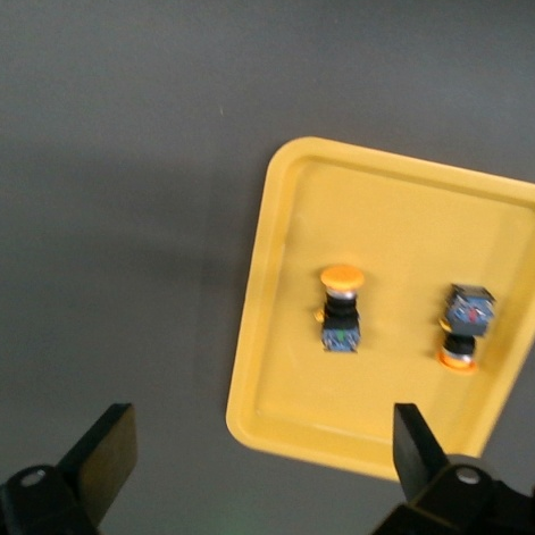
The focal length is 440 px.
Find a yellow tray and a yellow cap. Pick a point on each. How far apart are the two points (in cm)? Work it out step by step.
Yellow tray: pixel (424, 225), depth ≈ 40.3 cm
Yellow cap: pixel (341, 278), depth ≈ 39.9 cm
Offset in the image plane ≈ 9.1 cm
Depth offset = 40.3 − 39.9 = 0.4 cm
Total distance = √(offset in the image plane² + depth offset²) = √(9.1² + 0.4²) = 9.1 cm
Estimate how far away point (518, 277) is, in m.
0.405
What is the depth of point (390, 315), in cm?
43.7
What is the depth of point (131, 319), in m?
0.472
